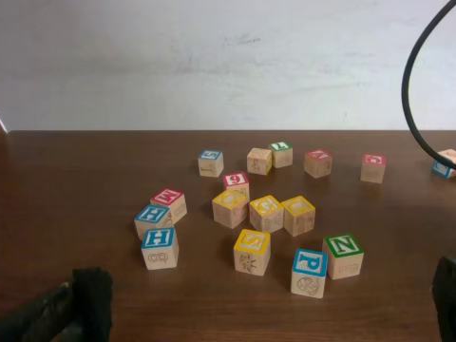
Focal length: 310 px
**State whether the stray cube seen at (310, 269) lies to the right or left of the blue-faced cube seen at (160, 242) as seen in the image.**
Right.

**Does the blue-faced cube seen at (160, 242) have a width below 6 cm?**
Yes.

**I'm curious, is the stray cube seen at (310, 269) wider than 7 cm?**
No.

